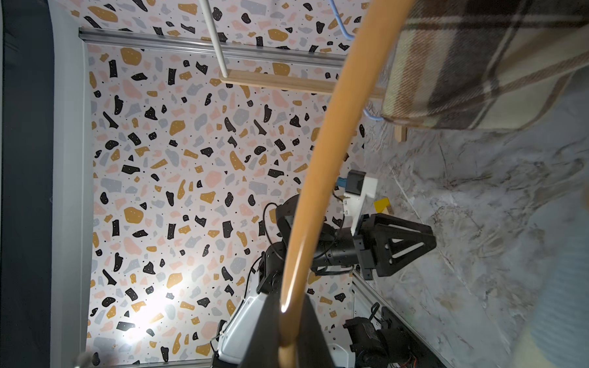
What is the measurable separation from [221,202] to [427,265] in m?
0.637

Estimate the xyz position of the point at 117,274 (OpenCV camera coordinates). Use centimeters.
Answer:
(-61.2, 29.1, 74.2)

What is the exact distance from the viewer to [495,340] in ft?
1.142

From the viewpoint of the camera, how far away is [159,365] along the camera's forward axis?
758mm

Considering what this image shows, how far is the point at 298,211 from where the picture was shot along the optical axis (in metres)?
0.063

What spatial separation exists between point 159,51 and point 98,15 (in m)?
0.161

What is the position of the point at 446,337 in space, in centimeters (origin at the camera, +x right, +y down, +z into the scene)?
(29.2, 27.5, 43.6)

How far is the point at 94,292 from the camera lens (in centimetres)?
73.2

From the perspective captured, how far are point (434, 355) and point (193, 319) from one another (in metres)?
0.730

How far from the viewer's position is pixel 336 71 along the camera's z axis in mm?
819

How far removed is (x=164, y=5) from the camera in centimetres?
57.9

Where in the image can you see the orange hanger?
[322,155]

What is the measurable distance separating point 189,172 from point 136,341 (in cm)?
57.6

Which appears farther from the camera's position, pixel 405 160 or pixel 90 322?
pixel 90 322

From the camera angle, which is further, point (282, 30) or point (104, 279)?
point (104, 279)

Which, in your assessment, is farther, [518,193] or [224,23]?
[224,23]

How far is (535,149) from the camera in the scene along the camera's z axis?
0.301 m

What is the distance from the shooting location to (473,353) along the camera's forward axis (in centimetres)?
38.1
